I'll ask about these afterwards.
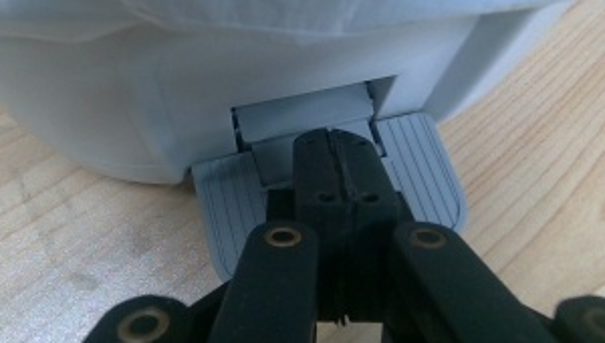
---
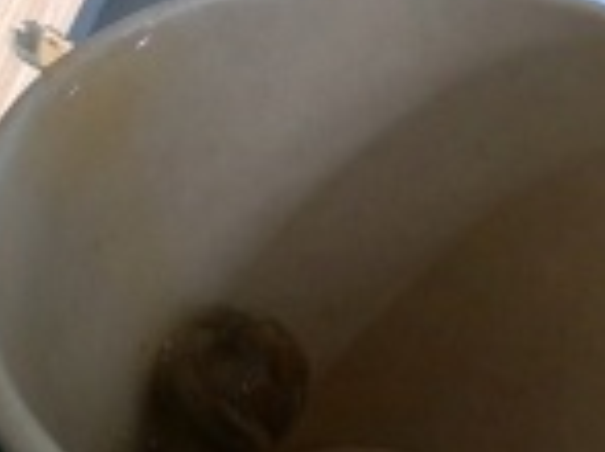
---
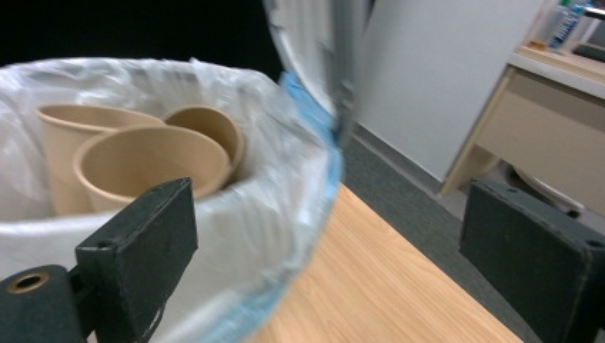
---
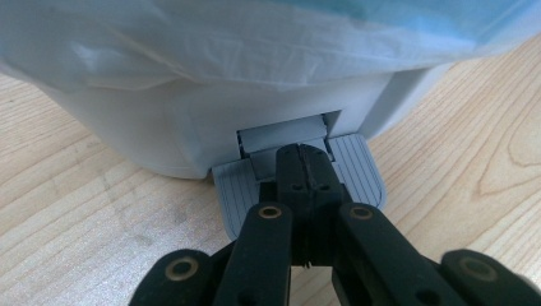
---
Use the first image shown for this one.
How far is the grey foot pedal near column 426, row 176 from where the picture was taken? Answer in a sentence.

The depth is 9.9 cm.

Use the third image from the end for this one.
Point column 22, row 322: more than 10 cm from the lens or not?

no

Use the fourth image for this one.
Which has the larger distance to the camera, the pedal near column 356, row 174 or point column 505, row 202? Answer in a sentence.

It would be point column 505, row 202.

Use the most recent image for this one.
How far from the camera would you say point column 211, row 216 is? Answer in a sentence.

The camera is 11.8 cm from point column 211, row 216.

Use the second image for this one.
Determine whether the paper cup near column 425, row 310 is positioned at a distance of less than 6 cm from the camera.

no

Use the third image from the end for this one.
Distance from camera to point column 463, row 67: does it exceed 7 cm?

yes

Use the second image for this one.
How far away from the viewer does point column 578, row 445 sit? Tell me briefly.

11.7 cm, roughly.

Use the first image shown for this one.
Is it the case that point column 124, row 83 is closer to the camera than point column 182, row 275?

yes

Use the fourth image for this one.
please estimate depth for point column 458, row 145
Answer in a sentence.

It's 13.8 cm away.

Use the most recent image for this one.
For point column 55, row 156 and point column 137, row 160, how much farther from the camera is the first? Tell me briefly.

Just about 2.4 cm.

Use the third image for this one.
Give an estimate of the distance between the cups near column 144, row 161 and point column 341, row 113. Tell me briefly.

Straight line: 13.4 cm.

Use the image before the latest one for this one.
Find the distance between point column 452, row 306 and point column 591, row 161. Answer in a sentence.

They're about 105.8 cm apart.

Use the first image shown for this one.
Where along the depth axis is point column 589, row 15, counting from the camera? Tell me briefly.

Estimated at 16.1 cm.

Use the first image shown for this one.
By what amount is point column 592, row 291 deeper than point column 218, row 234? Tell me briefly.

3.4 cm behind.

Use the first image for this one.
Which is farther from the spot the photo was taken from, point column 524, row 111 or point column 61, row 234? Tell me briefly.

Probably point column 524, row 111.

